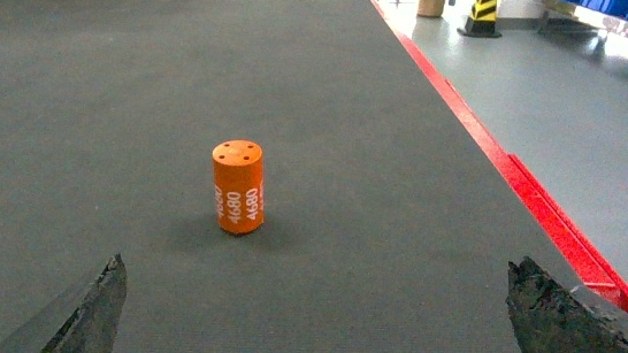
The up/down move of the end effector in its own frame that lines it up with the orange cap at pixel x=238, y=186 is 6.3 in down.
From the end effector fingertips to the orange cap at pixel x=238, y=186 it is 12.0 in.
